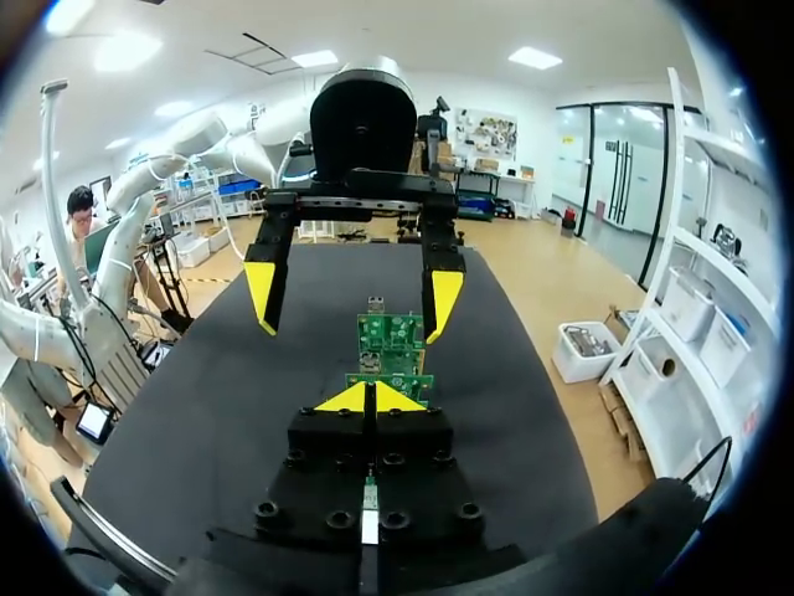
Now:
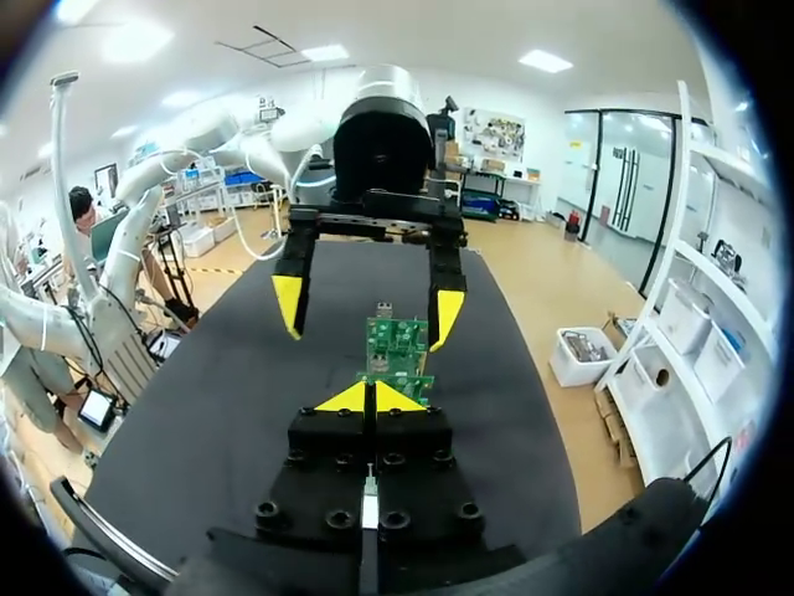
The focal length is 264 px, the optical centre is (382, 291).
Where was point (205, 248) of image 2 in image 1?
[200, 259]
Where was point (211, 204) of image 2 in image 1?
[206, 214]
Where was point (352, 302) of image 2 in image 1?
[346, 303]
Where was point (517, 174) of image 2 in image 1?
[511, 172]
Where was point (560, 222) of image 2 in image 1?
[556, 219]
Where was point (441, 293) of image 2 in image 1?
[435, 275]
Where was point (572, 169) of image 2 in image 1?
[566, 165]
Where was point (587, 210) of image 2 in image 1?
[582, 205]
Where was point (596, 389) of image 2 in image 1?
[600, 383]
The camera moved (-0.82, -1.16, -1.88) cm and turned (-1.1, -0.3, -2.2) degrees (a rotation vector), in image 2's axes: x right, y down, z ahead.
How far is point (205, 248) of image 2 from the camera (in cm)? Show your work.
Same point in image 1: (200, 259)
Lens distortion: too large to triangulate
Estimated depth ≈ 270.6 cm
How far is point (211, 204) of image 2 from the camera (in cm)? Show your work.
Same point in image 1: (206, 214)
Lens distortion: too large to triangulate
Estimated depth ≈ 402.5 cm
